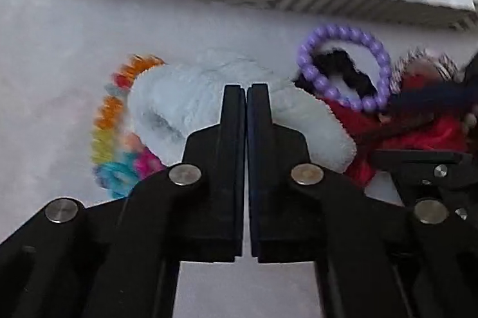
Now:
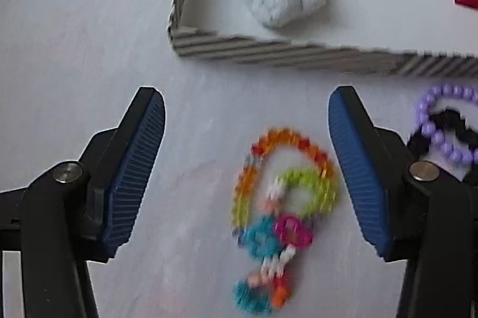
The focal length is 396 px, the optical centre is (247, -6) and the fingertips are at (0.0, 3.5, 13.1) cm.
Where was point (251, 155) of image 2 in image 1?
[113, 85]
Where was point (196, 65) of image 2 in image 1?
out of view
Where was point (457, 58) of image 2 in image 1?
out of view
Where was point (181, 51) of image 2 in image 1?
out of view
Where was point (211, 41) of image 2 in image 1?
out of view
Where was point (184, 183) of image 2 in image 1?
[46, 114]
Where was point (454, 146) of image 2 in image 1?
[341, 92]
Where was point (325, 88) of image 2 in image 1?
[196, 16]
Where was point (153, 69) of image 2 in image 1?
out of view
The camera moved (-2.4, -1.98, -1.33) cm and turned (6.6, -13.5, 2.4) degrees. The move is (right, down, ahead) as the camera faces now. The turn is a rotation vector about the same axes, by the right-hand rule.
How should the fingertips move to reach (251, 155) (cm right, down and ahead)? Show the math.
Same point in image 1: (113, 85)
Lens distortion: too large to triangulate
Depth by eye ≈ 22.0 cm
Right of the camera ≈ 0.2 cm
Down from the camera ≈ 9.6 cm
From the fingertips = (right, down, depth) - fingertips = (0.2, 9.6, 22.0) - (0.0, 3.5, 13.1) = (0.2, 6.1, 8.9) cm
Between the fingers? no
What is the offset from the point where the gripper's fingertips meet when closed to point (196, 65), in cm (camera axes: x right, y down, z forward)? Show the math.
Same point in image 1: out of view, so can't triangulate
Depth by eye ≈ 25.6 cm
Right of the camera ≈ -3.4 cm
Down from the camera ≈ 4.7 cm
From the fingertips = (right, down, depth) - fingertips = (-3.4, 4.7, 25.6) - (0.0, 3.5, 13.1) = (-3.4, 1.2, 12.5) cm
Between the fingers? no
